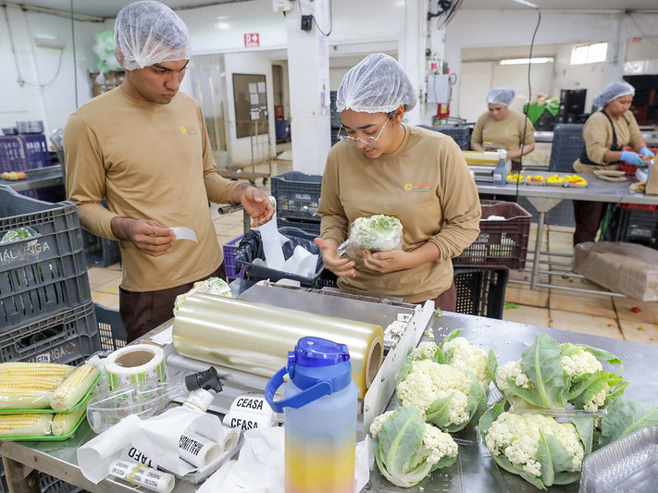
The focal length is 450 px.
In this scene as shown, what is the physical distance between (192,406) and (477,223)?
4.33ft

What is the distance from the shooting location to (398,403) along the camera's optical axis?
1.18 meters

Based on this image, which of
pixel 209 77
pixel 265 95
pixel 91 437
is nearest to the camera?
pixel 91 437

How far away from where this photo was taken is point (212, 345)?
1271 mm

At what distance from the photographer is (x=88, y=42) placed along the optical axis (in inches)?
372

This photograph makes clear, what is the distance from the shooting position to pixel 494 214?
363 centimetres

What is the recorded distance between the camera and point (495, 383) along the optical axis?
114cm

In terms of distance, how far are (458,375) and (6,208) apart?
6.20 feet

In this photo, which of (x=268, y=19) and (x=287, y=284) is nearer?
(x=287, y=284)

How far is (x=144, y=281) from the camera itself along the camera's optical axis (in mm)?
1987

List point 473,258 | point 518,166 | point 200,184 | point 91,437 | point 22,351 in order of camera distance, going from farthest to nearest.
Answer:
1. point 518,166
2. point 473,258
3. point 200,184
4. point 22,351
5. point 91,437

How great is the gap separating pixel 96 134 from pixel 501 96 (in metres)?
4.78

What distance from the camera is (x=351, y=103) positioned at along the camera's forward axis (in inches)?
69.4

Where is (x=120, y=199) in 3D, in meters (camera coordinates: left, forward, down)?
(0.88, 1.94, -0.20)

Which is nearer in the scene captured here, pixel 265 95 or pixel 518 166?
pixel 518 166

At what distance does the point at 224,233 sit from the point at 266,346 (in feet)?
17.4

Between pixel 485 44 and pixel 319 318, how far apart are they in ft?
31.4

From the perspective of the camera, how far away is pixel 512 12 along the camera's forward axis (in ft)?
29.0

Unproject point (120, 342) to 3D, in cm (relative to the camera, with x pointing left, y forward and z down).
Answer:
(105, 231, 49)

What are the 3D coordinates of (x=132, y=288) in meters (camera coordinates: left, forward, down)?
(0.86, 2.01, 0.18)

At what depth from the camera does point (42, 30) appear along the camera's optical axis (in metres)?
8.51

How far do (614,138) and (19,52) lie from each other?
947cm

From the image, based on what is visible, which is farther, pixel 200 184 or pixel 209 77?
pixel 209 77
